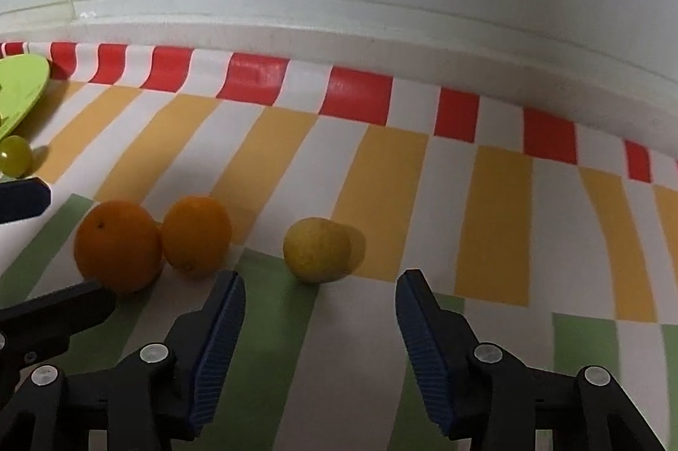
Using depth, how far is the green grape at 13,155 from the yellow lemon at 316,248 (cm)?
~20.8 centimetres
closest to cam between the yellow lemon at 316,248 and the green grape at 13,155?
That's the yellow lemon.
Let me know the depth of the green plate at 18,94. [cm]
Maybe 27.0 centimetres.
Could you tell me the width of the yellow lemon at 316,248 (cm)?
About 2.8 centimetres.
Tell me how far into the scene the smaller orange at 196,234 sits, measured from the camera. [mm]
About 153 millimetres.
